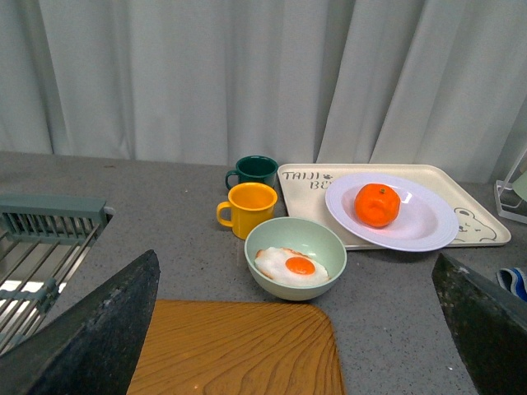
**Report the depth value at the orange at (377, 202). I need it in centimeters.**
54.2 cm

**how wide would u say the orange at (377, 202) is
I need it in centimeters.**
7.3 cm

